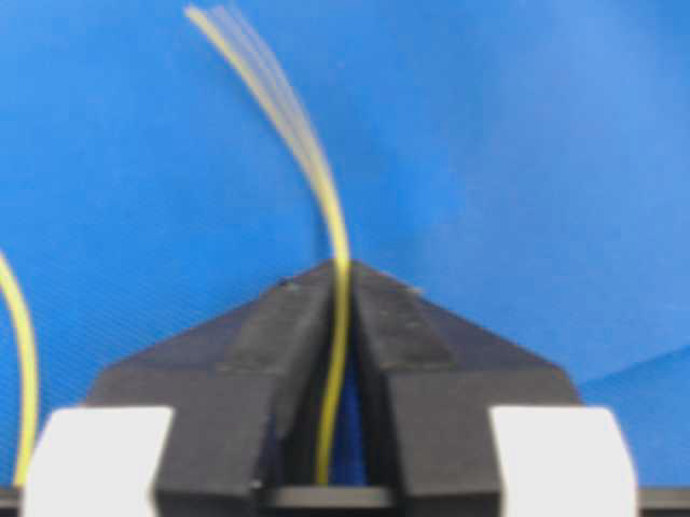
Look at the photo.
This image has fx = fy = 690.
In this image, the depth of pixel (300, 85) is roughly 14.2 cm.
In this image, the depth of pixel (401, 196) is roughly 14.1 cm.
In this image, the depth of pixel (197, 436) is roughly 6.6 cm.
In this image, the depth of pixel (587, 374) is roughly 13.4 cm.
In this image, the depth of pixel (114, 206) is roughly 12.9 cm.
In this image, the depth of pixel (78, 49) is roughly 13.0 cm.
